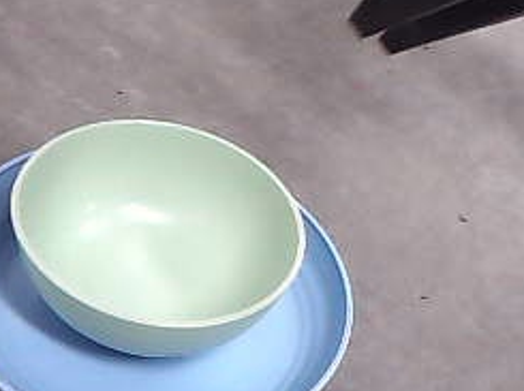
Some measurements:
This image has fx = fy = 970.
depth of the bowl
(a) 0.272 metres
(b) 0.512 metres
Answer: (b)
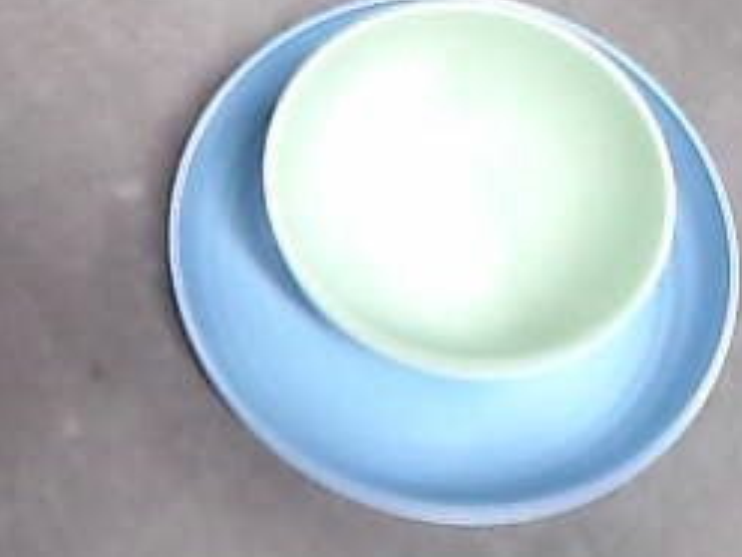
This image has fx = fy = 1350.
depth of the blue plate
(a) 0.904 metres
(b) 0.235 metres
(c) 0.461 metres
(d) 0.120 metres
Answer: (c)
